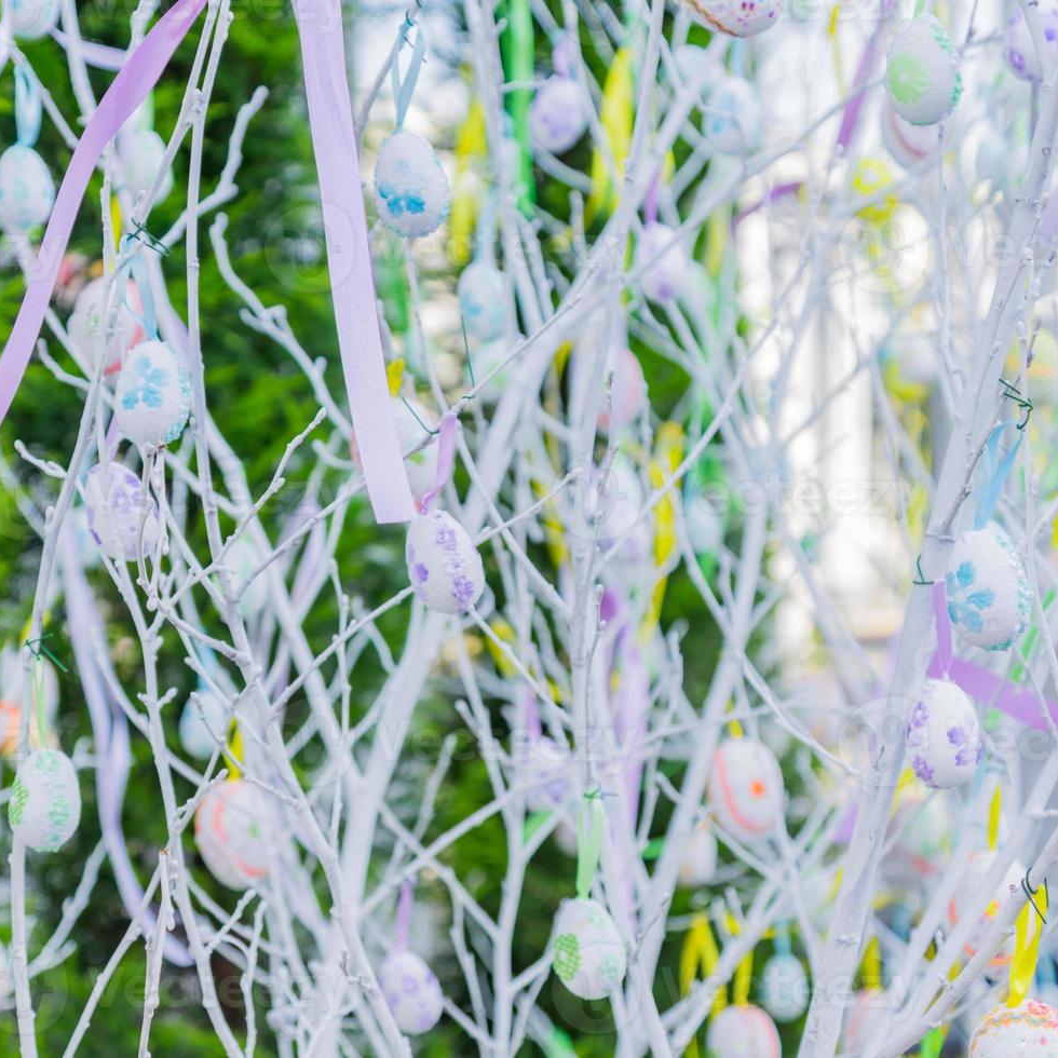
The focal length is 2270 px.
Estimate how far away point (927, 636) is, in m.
1.172
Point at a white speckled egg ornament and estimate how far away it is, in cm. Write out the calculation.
Pixel: (988, 588)
Opposite edges: (981, 529), (994, 649)
Apparent span = sqrt((994 - 981)^2 + (649 - 529)^2) = 121 px
Physical span ≈ 5.9 cm
Distance from the camera = focal length * physical span / apparent span = 2270 * 5.9 / 121 = 110.7 cm
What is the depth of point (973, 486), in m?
1.119
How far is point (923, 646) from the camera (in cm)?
117.1
